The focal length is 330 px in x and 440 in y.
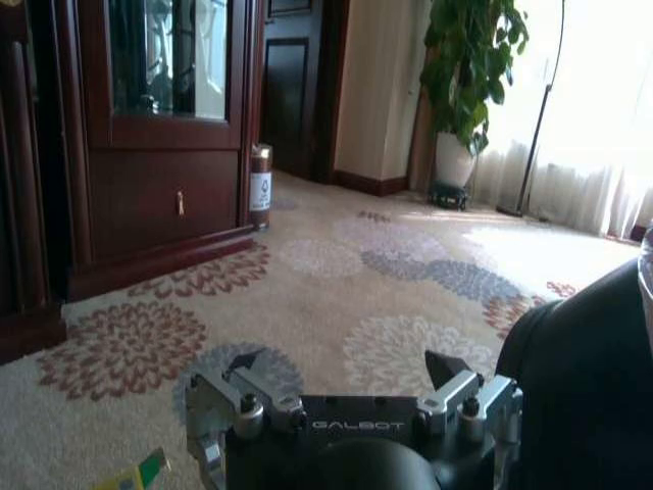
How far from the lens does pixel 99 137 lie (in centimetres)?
77.2

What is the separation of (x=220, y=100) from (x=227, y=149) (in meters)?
0.115

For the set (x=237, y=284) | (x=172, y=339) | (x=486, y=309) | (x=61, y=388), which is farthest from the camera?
(x=486, y=309)

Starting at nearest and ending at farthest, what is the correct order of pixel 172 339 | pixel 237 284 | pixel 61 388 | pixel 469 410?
pixel 469 410, pixel 61 388, pixel 172 339, pixel 237 284

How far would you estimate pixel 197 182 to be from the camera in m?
1.021

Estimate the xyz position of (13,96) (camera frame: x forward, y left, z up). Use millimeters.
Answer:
(554, 532, 191)

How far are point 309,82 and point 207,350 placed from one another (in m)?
2.103

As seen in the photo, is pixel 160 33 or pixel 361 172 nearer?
pixel 160 33

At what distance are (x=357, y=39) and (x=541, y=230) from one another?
65.53 inches

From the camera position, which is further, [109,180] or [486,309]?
[486,309]

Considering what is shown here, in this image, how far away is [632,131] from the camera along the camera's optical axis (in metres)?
2.395

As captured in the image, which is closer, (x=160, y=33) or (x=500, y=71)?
(x=160, y=33)

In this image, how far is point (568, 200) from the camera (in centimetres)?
266.1

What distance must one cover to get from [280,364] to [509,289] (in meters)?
0.984

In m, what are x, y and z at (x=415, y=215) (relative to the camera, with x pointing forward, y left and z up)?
(2.112, -0.537, 0.156)

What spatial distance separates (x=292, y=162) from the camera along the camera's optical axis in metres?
2.718

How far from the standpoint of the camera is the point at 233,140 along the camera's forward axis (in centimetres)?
109.1

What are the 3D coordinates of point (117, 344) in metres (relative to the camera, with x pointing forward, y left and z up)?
(0.680, 0.441, -0.149)

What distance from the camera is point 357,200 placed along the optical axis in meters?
2.268

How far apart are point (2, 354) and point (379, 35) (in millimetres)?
2371

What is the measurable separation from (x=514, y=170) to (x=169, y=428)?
305.3cm

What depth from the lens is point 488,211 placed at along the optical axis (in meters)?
2.649

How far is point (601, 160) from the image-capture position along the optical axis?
98.89 inches
